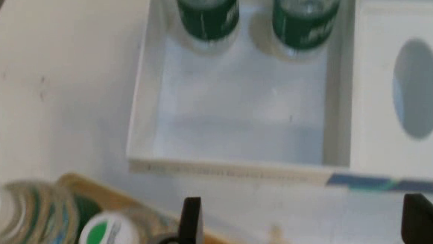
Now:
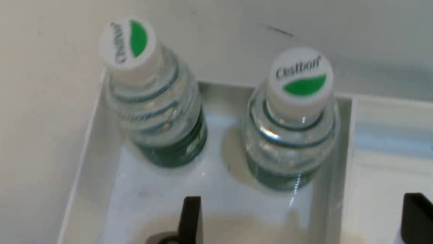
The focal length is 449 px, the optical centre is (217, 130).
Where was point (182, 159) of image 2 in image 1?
[222, 28]
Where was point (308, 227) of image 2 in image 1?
[327, 83]
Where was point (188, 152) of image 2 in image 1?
[228, 21]
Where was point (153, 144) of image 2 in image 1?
[203, 4]
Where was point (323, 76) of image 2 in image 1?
out of view
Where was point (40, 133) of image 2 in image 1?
[97, 33]
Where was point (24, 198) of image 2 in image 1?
[90, 83]
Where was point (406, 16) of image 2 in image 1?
out of view
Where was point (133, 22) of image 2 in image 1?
out of view
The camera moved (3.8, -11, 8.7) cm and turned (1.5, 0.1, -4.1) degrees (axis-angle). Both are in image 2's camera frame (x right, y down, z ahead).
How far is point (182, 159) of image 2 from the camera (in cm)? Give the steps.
Match in image 1: (222, 28)
Lens distortion: small
With the camera's turn undone = (222, 28) rotated by (-1.5, -0.1, 4.1) degrees = (228, 41)
Disparity in y = 41 - 159 = -118 px
Pixels from centre = 41 - 130 = -89 px
Depth = (focal length * move down - pixels from centre * move ahead) / disparity = (449 * (-11) - (-89) * 8.7) / (-118) = (-4939 - (-774.3)) / (-118) = -4164.7 / (-118) = 35.3 cm
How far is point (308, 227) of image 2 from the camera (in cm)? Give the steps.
Match in image 1: (327, 83)
Lens distortion: small
With the camera's turn undone = (327, 83) rotated by (-1.5, -0.1, 4.1) degrees = (329, 103)
Disparity in y = 103 - 227 = -124 px
Pixels from centre = 103 - 130 = -27 px
Depth = (focal length * move down - pixels from centre * move ahead) / disparity = (449 * (-11) - (-27) * 8.7) / (-124) = (-4939 - (-234.9)) / (-124) = -4704.1 / (-124) = 37.9 cm
